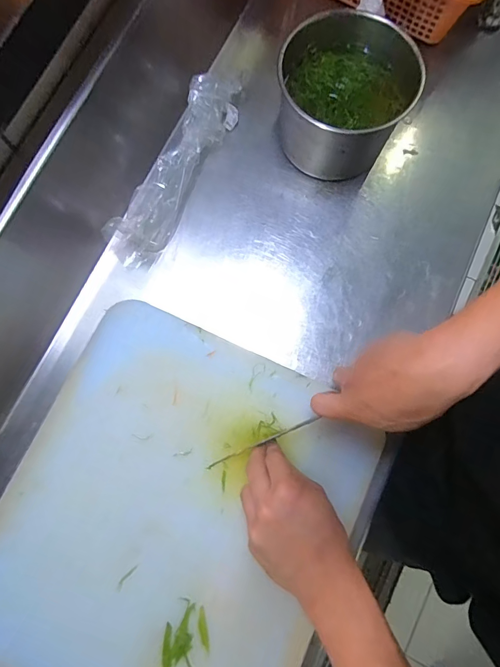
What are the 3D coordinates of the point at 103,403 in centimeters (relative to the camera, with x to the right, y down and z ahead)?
(-15.9, 7.7, 42.0)

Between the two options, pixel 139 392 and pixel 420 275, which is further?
pixel 420 275

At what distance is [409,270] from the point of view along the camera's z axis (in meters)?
0.485

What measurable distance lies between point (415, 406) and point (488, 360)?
0.203ft

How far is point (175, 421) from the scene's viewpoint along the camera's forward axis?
418 millimetres

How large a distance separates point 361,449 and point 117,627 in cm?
29.9

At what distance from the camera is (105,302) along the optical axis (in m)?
0.469

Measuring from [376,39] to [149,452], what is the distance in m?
0.530

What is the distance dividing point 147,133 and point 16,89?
570 millimetres

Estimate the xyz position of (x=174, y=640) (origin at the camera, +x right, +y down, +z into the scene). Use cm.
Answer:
(-7.3, 29.7, 37.2)

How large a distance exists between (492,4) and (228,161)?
1.358 ft

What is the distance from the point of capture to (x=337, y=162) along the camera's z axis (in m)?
0.461

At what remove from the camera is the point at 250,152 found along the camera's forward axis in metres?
0.516

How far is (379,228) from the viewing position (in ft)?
1.623

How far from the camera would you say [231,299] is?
0.467 meters

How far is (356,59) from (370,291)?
275mm

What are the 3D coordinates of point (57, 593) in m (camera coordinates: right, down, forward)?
(-0.186, 0.251, 0.372)

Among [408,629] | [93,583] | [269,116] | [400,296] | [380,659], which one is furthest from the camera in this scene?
[408,629]

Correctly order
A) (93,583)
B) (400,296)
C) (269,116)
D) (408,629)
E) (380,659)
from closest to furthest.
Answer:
1. (380,659)
2. (93,583)
3. (400,296)
4. (269,116)
5. (408,629)

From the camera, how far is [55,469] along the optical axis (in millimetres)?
403

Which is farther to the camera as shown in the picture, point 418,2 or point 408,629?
point 408,629

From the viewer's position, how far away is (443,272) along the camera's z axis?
481 millimetres

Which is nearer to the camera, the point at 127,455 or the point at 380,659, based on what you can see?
the point at 380,659
